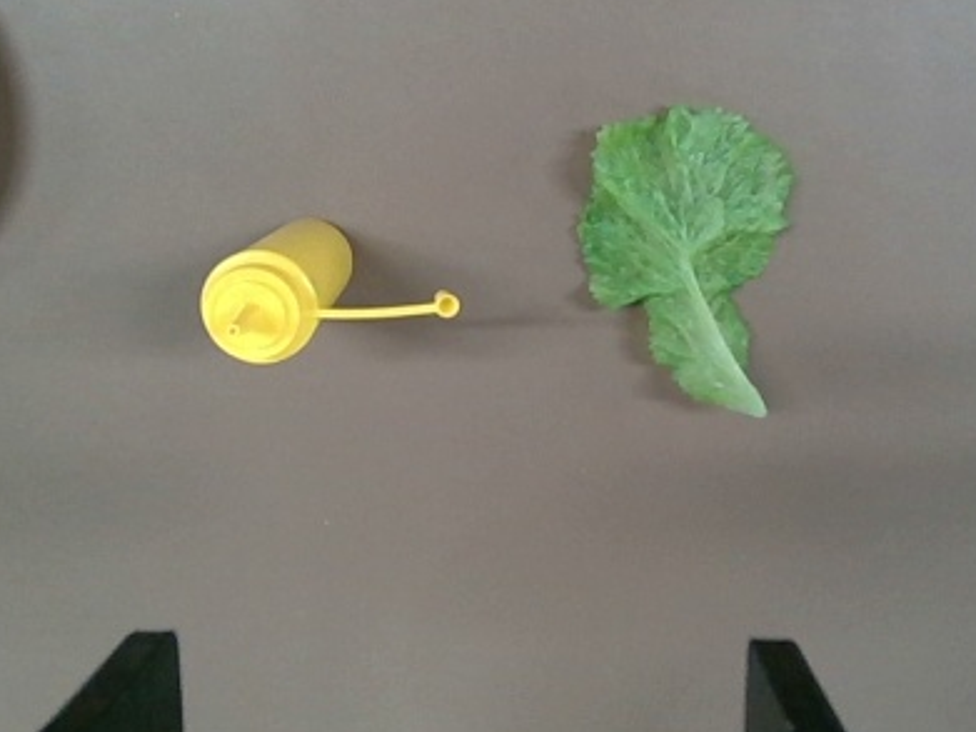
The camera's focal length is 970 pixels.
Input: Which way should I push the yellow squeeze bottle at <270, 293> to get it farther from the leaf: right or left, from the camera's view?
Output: Left
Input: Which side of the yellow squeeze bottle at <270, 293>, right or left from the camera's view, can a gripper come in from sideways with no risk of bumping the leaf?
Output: Left
